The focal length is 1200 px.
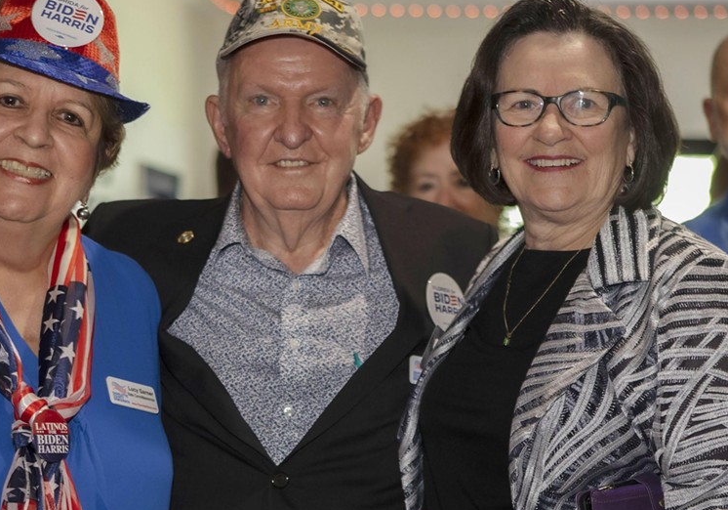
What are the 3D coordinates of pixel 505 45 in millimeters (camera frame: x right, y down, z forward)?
(267, -397, 2316)

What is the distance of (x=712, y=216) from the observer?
355cm

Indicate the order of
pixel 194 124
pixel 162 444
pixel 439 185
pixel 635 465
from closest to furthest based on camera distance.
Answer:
1. pixel 635 465
2. pixel 162 444
3. pixel 439 185
4. pixel 194 124

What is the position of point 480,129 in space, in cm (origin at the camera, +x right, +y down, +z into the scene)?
(24, -25, 246)

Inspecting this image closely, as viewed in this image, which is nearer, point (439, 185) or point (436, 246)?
point (436, 246)

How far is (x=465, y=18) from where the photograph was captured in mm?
9977

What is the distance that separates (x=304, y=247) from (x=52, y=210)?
2.17ft

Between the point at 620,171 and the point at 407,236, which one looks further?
the point at 407,236

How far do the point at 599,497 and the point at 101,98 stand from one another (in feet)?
3.89

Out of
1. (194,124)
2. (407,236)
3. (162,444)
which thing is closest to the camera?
(162,444)

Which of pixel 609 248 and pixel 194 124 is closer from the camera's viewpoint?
pixel 609 248

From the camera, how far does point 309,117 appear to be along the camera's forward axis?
8.85ft

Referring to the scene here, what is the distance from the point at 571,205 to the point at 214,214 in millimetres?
940

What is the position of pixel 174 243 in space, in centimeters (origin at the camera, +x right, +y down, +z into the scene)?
(-44, -3, 274)

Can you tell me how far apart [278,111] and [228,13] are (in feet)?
23.8

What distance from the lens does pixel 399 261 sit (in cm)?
268

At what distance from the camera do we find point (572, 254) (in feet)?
7.40

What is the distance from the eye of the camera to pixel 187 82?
30.9 feet

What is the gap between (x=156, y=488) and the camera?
7.36ft

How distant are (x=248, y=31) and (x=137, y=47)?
5.56 metres

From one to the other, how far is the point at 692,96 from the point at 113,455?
8.56 m

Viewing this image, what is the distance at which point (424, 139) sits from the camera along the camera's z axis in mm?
4323

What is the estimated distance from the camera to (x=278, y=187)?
2.63m
